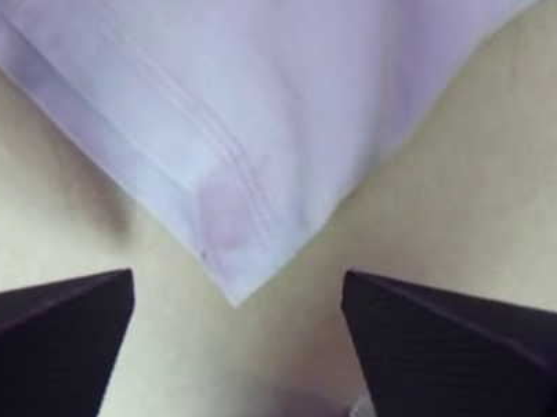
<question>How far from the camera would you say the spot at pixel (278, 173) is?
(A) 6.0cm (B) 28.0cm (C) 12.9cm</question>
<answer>C</answer>
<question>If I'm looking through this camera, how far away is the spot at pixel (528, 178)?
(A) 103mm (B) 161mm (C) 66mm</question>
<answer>B</answer>
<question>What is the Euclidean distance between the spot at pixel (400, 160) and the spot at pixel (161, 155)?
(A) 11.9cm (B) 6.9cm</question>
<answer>B</answer>
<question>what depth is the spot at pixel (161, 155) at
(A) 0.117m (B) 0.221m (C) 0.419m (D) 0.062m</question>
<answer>A</answer>
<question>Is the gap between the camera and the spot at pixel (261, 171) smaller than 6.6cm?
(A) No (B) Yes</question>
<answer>A</answer>
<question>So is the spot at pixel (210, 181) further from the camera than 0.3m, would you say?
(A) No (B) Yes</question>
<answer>A</answer>
